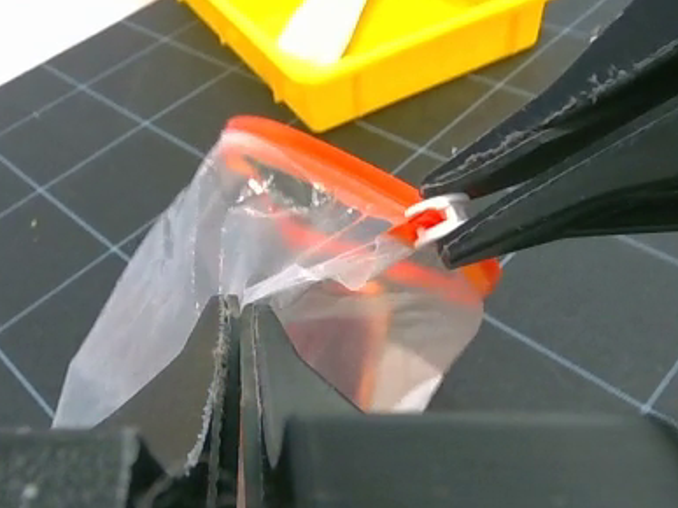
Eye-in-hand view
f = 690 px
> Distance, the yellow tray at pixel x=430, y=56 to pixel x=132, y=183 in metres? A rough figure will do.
0.25 meters or so.
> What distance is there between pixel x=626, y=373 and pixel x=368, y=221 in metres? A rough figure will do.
About 0.26 meters.
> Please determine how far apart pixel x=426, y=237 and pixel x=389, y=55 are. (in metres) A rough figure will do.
Around 0.38 meters, point to point.
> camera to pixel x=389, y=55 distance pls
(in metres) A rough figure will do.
Roughly 0.51 meters from the viewpoint.
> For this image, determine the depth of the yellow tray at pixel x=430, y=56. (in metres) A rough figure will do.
0.54 meters or so.
